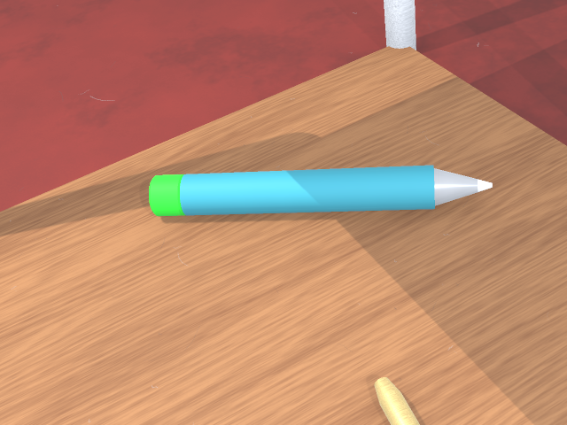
Operator: Along the viewing direction, how far away is the surface at (143,159)?
(1) 14.1 in (2) 24.7 in
Robot: 1
Operator: From where this photo was taken, how far away is the marker at (309,190)?
(1) 11.7 in (2) 7.5 in
Robot: 1
Operator: How much farther off is the surface at (557,63) than the surface at (456,300)?
(1) 7.4 in (2) 4.5 in (3) 12.3 in (4) 2.7 in
Robot: 2
Operator: What's the camera's distance to the surface at (167,412)?
(1) 9.7 in (2) 5.6 in
Robot: 1
Operator: How far does the surface at (331,423) lie from the point of view of this shot?
(1) 9.2 in (2) 13.9 in (3) 21.0 in
Robot: 1
